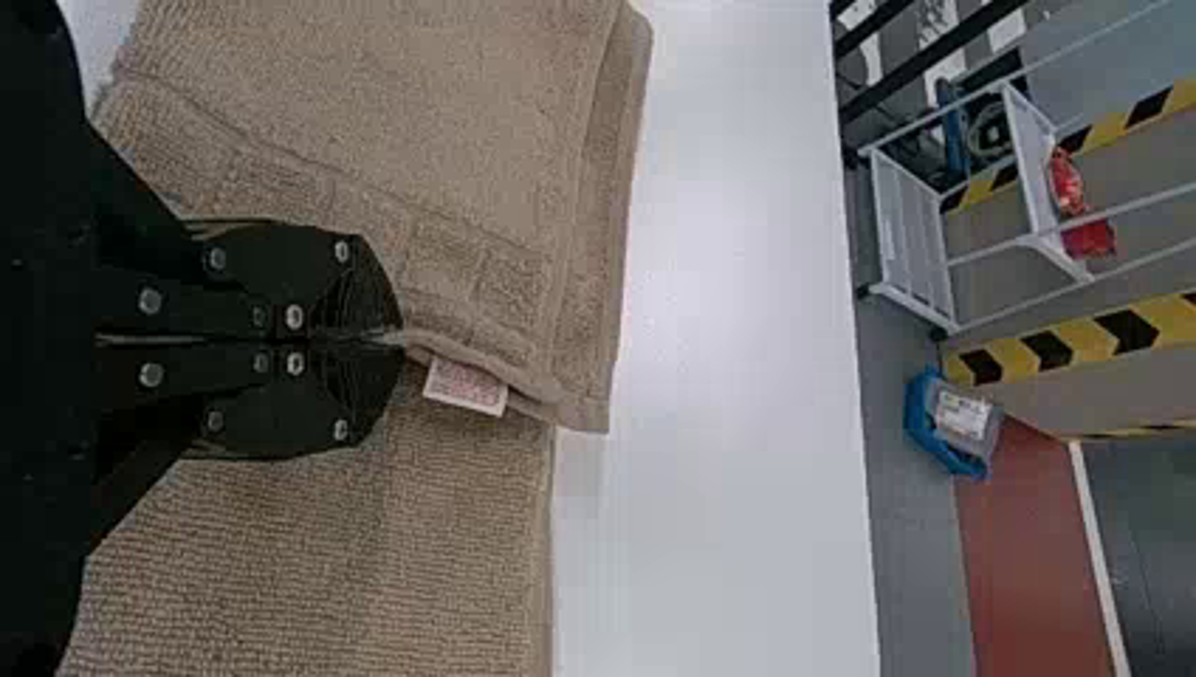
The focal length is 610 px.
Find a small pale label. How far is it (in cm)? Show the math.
Location: (464, 387)
Endpoints: (426, 376), (505, 397)
Apparent size = sqrt((505 - 426)^2 + (397 - 376)^2) = 82 px
True size: about 2.8 cm
Distance = focal length * true size / apparent size = 610 * 2.8 / 82 = 20.8 cm
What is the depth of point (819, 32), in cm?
46.9
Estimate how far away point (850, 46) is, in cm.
210.6
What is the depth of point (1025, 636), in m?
1.834
